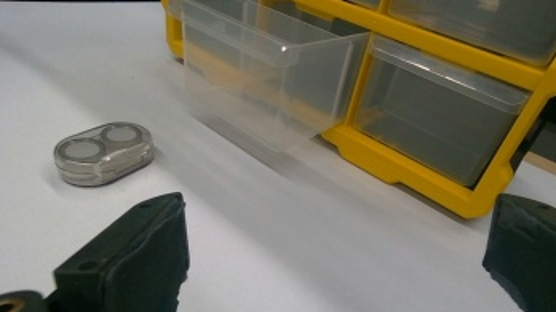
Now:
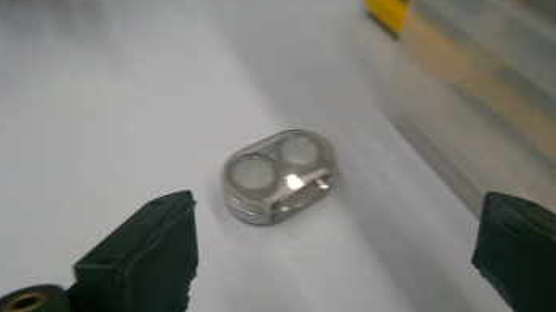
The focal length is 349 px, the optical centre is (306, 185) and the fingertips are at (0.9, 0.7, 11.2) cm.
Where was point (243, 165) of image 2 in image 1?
[73, 146]
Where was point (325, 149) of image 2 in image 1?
[142, 133]
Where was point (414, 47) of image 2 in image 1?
[197, 66]
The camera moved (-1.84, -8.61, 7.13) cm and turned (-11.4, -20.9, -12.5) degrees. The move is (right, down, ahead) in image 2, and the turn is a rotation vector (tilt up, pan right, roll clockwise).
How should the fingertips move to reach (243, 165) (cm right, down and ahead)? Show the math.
Match in image 1: (73, 146)
Lens distortion: small
Without the rotation = (73, 146) rotated by (11.4, 20.9, 12.5) degrees = (238, 52)
Shift in y = 52 - 165 = -113 px
Pixels from centre = 52 - 185 = -133 px
Depth = (focal length * move down - pixels from centre * move ahead) / shift = (349 * (-8.61) - (-133) * 7.13) / (-113) = (-3004.89 - (-948.29)) / (-113) = -2056.6 / (-113) = 18.2 cm
Right of the camera = (x - centre x) * depth / focal length = (243 - 306) * 18.2 / 349 = -3.3 cm
Down from the camera = (y - centre y) * depth / focal length = (165 - 185) * 18.2 / 349 = -1.0 cm
From the fingertips = (right, down, depth) - fingertips = (-3.3, -1.0, 18.2) - (0.9, 0.7, 11.2) = (-4.2, -1.7, 7.0) cm
Would closing now pinch that exact spot? no
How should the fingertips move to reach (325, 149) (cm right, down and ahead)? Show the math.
Match in image 1: (142, 133)
Lens distortion: small
Without the rotation = (142, 133) rotated by (11.4, 20.9, 12.5) degrees = (296, 47)
Shift in y = 47 - 149 = -102 px
Pixels from centre = 47 - 185 = -138 px
Depth = (focal length * move down - pixels from centre * move ahead) / shift = (349 * (-8.61) - (-138) * 7.13) / (-102) = (-3004.89 - (-983.94)) / (-102) = -2020.95 / (-102) = 19.8 cm
Right of the camera = (x - centre x) * depth / focal length = (325 - 306) * 19.8 / 349 = 1.1 cm
Down from the camera = (y - centre y) * depth / focal length = (149 - 185) * 19.8 / 349 = -2.0 cm
From the fingertips = (right, down, depth) - fingertips = (1.1, -2.0, 19.8) - (0.9, 0.7, 11.2) = (0.2, -2.7, 8.6) cm
Would closing now pinch that exact spot? no
